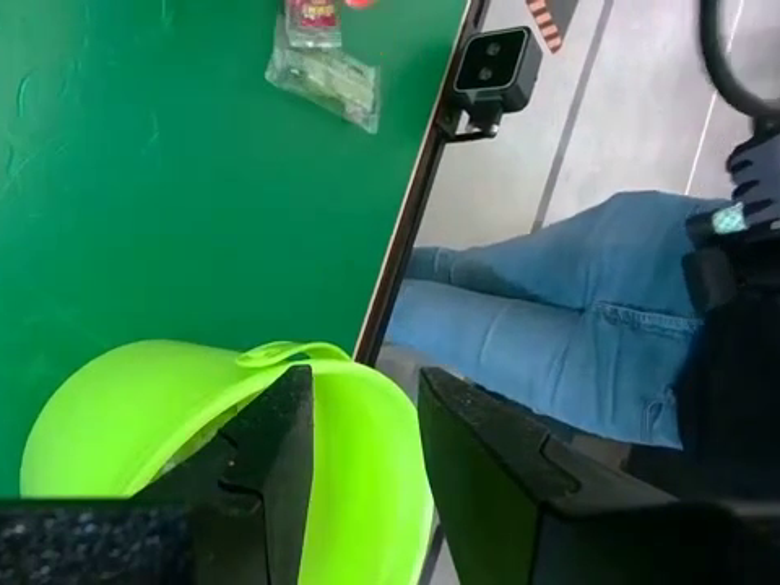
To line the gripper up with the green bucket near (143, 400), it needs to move 6.8cm to the left.
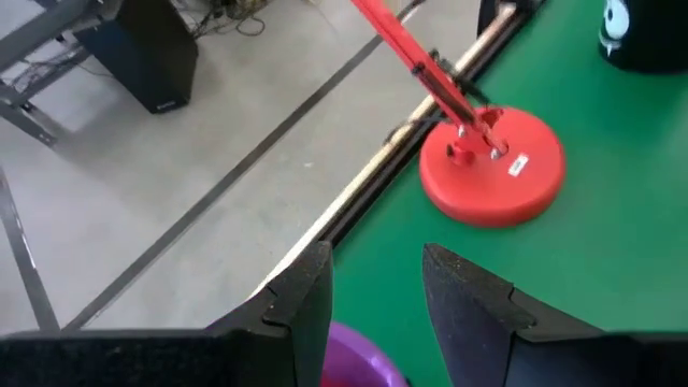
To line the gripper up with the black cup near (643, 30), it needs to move 30.5cm to the right.
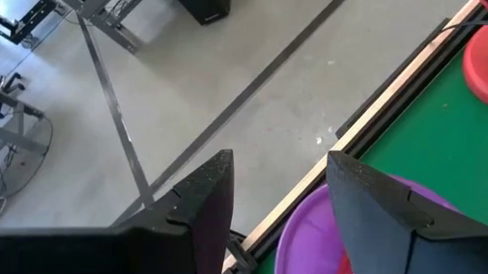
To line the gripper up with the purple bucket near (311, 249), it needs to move 4.8cm to the right.
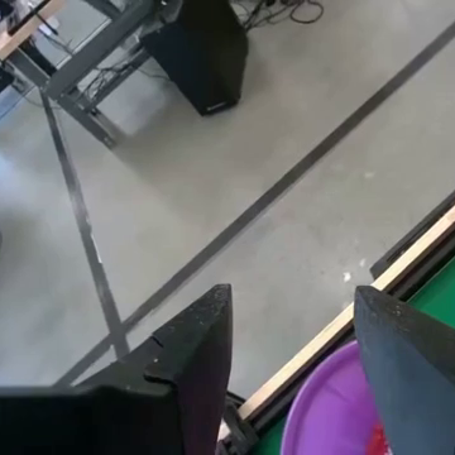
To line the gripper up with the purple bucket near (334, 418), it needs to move 4.8cm to the right.
